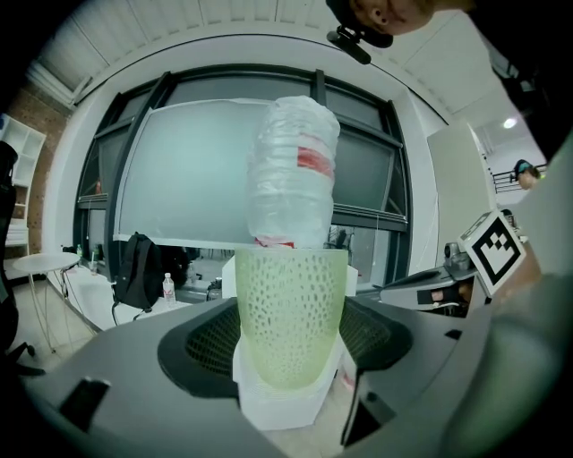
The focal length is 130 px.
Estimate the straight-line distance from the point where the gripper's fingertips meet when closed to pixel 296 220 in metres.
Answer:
0.185

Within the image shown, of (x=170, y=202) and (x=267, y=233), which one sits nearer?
(x=267, y=233)

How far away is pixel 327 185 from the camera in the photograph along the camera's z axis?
0.321 metres

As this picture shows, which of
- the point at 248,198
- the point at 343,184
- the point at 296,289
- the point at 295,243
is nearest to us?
the point at 296,289

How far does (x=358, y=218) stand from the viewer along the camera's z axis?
896mm

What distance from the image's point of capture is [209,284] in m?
0.903

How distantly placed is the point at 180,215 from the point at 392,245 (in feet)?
6.007

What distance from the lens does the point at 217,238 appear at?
2.723ft

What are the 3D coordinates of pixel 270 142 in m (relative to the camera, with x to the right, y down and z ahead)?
(-0.042, -0.212, 0.294)

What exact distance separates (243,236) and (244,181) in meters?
0.371

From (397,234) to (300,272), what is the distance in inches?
57.58

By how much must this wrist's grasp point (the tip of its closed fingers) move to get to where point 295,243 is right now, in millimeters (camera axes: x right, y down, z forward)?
(8, -24, 172)

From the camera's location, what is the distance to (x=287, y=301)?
0.225 ft

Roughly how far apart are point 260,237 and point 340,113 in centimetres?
153.7

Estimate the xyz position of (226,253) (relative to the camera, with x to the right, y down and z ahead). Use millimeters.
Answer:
(-425, 167, 886)

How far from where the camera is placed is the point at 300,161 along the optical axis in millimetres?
291

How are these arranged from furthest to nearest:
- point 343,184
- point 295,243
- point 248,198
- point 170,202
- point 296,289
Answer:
point 343,184 > point 170,202 > point 248,198 > point 295,243 > point 296,289

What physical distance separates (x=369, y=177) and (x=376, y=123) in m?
0.782

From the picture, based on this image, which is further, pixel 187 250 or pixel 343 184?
pixel 343 184

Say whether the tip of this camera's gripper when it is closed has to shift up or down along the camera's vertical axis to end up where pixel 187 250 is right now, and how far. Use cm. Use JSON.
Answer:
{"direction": "down", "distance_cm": 9.4}

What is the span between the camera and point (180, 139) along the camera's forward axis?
0.774 metres

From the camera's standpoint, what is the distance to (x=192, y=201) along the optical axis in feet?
2.637

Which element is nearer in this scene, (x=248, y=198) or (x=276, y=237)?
(x=276, y=237)

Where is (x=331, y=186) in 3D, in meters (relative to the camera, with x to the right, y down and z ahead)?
(0.115, -0.115, 0.340)

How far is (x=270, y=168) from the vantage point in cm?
29.2

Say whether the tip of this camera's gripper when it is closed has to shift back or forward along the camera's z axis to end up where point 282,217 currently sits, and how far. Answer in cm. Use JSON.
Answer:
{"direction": "forward", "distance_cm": 17.2}

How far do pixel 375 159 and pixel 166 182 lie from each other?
5.853 ft
